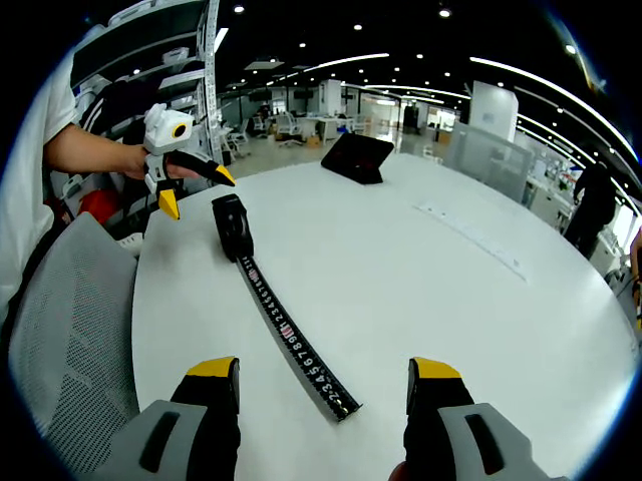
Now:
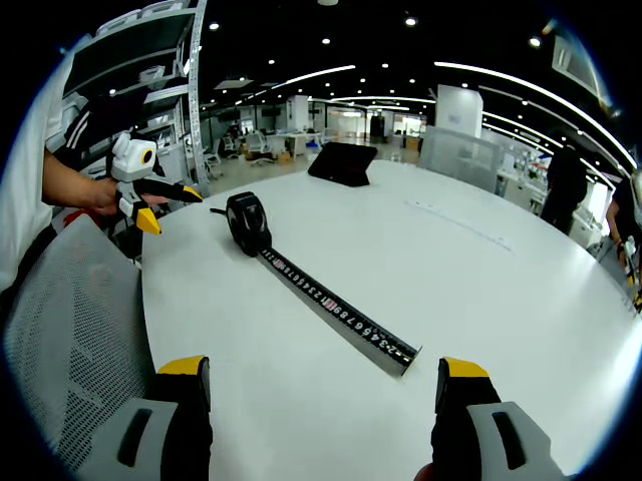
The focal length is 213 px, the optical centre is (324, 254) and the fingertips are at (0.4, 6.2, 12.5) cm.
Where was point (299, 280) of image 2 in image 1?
[266, 297]
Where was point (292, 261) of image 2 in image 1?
[264, 274]
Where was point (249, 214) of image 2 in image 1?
[228, 221]
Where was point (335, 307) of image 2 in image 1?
[291, 335]
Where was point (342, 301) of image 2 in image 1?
[299, 331]
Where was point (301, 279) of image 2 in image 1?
[268, 296]
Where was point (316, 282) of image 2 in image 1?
[280, 303]
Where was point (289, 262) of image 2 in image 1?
[262, 275]
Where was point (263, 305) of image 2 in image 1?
[229, 317]
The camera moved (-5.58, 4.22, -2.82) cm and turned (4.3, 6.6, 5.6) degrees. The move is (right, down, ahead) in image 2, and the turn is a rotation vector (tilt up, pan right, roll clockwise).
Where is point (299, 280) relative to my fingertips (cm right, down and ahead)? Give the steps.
Same point in image 1: (266, 297)
Lens distortion: small
Corrected for the turn = (266, 297) rotated by (-4.3, -6.6, -5.6) degrees = (243, 323)
Shift in x = 243 - 299 = -56 px
Pixels from centre = 243 - 324 = -81 px
Depth = (focal length * move right - pixels from centre * move ahead) / shift = (213 * (-5.58) - (-81) * (-2.82)) / (-56) = (-1188.54 - 228.42) / (-56) = -1416.96 / (-56) = 25.3 cm
Right of the camera = (x - centre x) * depth / focal length = (299 - 324) * 25.3 / 213 = -3.0 cm
Down from the camera = (y - centre y) * depth / focal length = (280 - 254) * 25.3 / 213 = 3.1 cm
Offset = (right, down, depth) - fingertips = (-3.0, 3.1, 25.3) - (0.4, 6.2, 12.5) = (-3.4, -3.1, 12.8) cm
Between the fingers? no
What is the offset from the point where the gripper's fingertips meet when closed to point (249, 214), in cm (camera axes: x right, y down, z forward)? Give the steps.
Same point in image 1: (228, 221)
Lens distortion: too large to triangulate
Depth ~ 28.0 cm
Right of the camera ~ -10.4 cm
Down from the camera ~ -5.5 cm
Offset = (right, down, depth) - fingertips = (-10.4, -5.5, 28.0) - (0.4, 6.2, 12.5) = (-10.8, -11.7, 15.5) cm
Between the fingers? no
